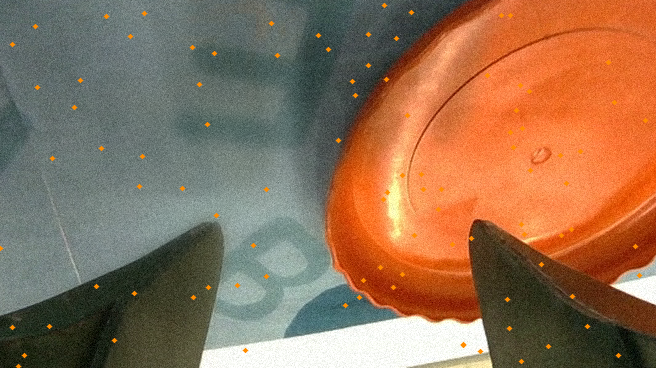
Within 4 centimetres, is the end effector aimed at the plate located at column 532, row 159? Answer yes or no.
no

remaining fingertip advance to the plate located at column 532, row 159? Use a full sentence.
The axial distance from the jaws to the plate located at column 532, row 159 is 4.3 centimetres.

